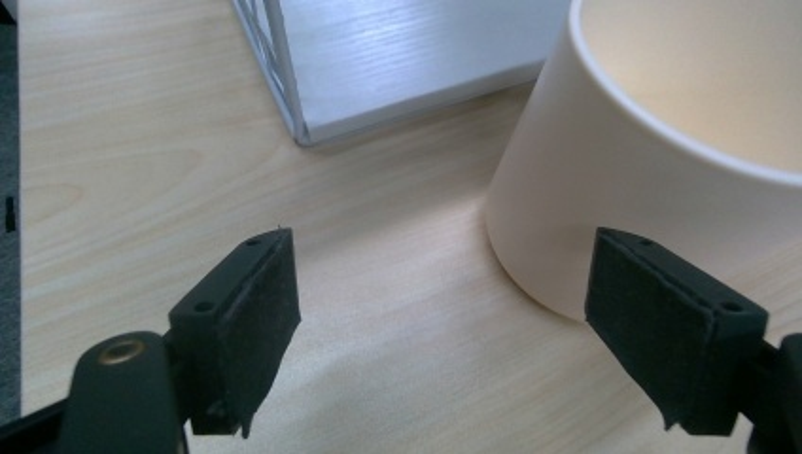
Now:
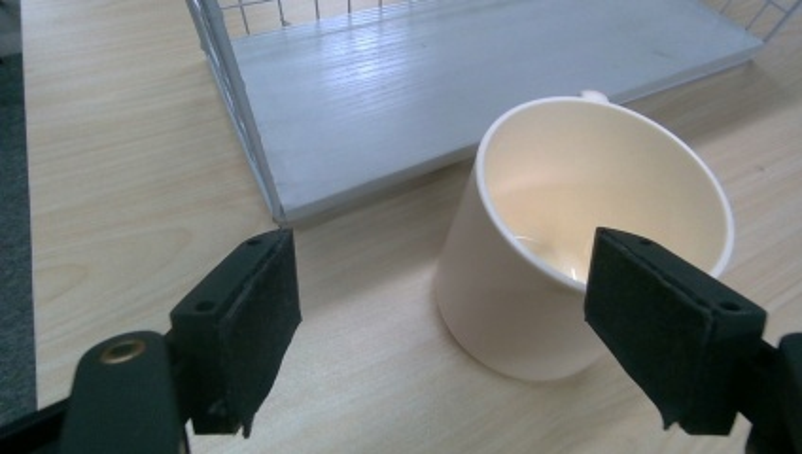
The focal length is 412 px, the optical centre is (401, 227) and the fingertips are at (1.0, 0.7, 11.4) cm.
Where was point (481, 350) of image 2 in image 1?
[540, 292]
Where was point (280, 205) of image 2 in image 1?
[304, 124]
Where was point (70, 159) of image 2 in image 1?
[67, 74]
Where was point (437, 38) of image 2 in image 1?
out of view
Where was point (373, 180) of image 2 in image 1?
[412, 99]
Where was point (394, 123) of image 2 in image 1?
[433, 41]
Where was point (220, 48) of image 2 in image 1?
out of view
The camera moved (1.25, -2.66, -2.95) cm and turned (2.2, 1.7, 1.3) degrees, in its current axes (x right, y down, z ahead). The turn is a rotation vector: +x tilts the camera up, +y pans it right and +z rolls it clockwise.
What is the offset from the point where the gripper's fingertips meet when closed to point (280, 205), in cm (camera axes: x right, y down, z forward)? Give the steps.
In image 1: (304, 124)
Lens distortion: small
Without the rotation = (304, 124) rotated by (-2.2, -1.7, -1.3) degrees = (290, 142)
Shift in y = 142 - 205 = -63 px
Pixels from centre = 142 - 227 = -85 px
Depth = (focal length × move down - pixels from centre × move ahead) / shift = (412 × (-2.66) - (-85) × (-2.95)) / (-63) = (-1095.92 - 250.75) / (-63) = -1346.67 / (-63) = 21.4 cm
Right of the camera = (x - centre x) × depth / focal length = (280 - 401) × 21.4 / 412 = -6.3 cm
Down from the camera = (y - centre y) × depth / focal length = (205 - 227) × 21.4 / 412 = -1.1 cm
From the fingertips = (right, down, depth) - fingertips = (-6.3, -1.1, 21.4) - (1.0, 0.7, 11.4) = (-7.3, -1.8, 10.0) cm
If I closed now, would that point be between the fingertips? no
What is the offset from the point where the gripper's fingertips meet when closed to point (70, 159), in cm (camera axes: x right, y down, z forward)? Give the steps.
In image 1: (67, 74)
Lens distortion: small
Without the rotation = (67, 74) rotated by (-2.2, -1.7, -1.3) degrees = (48, 96)
Shift in y = 96 - 159 = -63 px
Pixels from centre = 96 - 227 = -131 px
Depth = (focal length × move down - pixels from centre × move ahead) / shift = (412 × (-2.66) - (-131) × (-2.95)) / (-63) = (-1095.92 - 386.45) / (-63) = -1482.37 / (-63) = 23.5 cm
Right of the camera ≈ -19.0 cm
Down from the camera ≈ -3.9 cm
From the fingertips = (right, down, depth) - fingertips = (-19.0, -3.9, 23.5) - (1.0, 0.7, 11.4) = (-20.0, -4.6, 12.1) cm
If I closed now, would that point be between the fingertips? no
